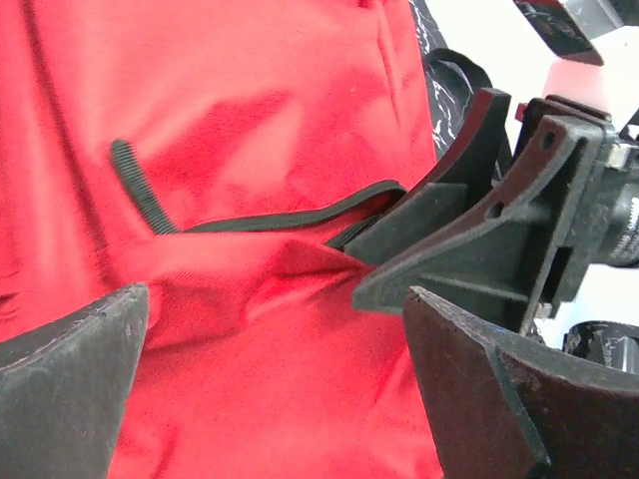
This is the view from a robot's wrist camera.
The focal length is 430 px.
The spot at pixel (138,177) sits 6.8 inches from the camera.
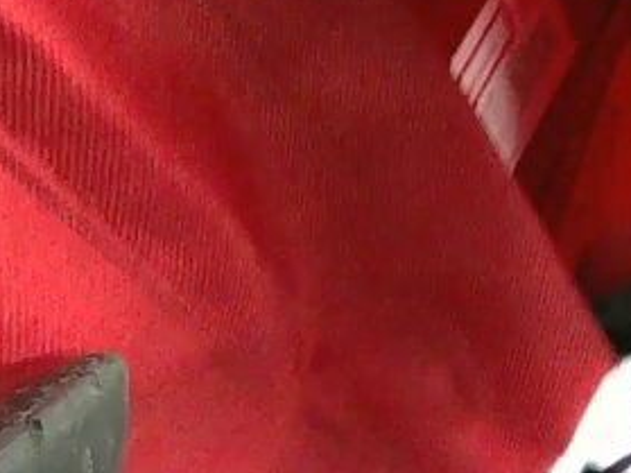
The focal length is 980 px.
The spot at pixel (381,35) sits 6.4 inches from the camera.
